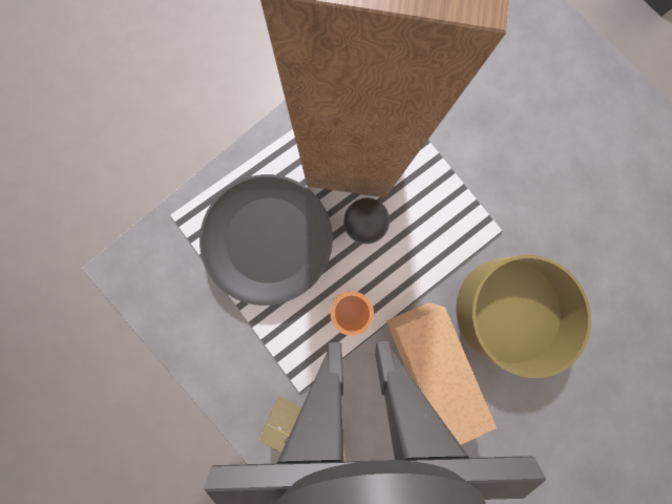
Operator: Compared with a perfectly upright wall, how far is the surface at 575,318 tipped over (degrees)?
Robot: approx. 1°
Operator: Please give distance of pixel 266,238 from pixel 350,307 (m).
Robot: approx. 0.14 metres
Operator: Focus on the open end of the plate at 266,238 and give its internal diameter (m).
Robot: approx. 0.16 metres
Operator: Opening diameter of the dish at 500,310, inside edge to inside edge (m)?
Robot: approx. 0.13 metres
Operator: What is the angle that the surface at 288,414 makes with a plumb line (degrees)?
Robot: approx. 0°
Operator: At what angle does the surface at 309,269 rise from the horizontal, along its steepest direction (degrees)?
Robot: approx. 26°
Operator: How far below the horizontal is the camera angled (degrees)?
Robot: approx. 85°
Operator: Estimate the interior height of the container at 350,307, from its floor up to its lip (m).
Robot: approx. 0.04 metres
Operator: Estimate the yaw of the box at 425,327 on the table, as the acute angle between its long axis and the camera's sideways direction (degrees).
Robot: approx. 68°
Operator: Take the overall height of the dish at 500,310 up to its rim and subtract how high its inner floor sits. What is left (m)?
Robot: approx. 0.04 metres
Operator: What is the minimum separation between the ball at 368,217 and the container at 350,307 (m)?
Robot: approx. 0.06 metres
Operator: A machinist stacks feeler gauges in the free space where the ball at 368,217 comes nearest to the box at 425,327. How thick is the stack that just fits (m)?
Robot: approx. 0.10 metres
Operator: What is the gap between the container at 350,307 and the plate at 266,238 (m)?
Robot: approx. 0.03 metres
